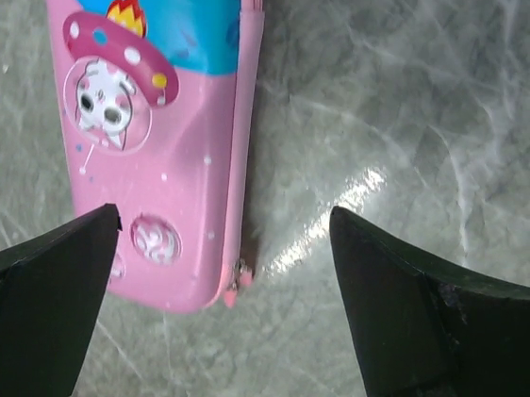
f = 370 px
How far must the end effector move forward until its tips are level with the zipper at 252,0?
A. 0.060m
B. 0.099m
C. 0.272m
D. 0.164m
A
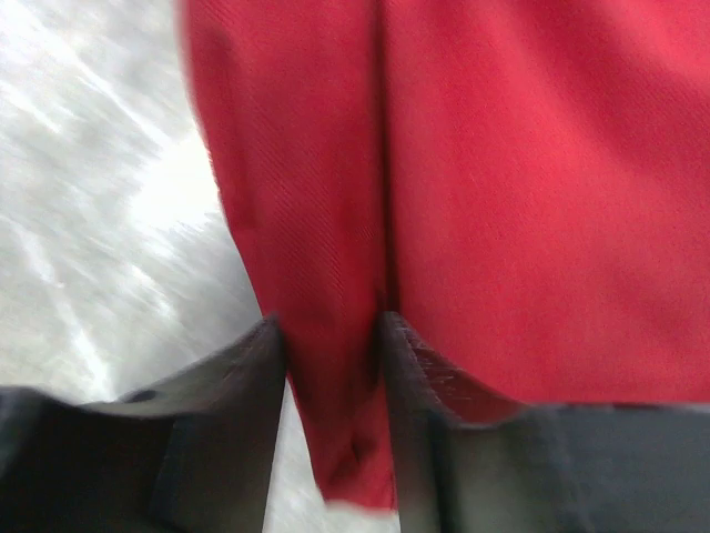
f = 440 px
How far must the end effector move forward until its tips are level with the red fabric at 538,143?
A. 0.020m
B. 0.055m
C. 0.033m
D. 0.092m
B
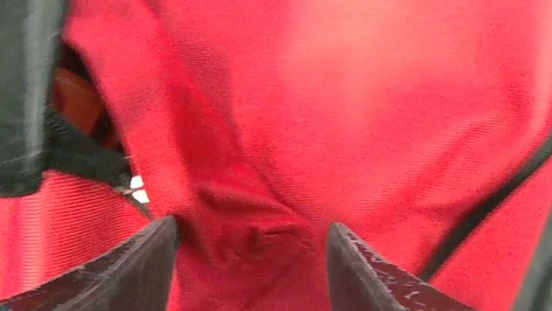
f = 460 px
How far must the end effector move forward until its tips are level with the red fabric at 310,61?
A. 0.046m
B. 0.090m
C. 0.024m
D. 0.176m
B
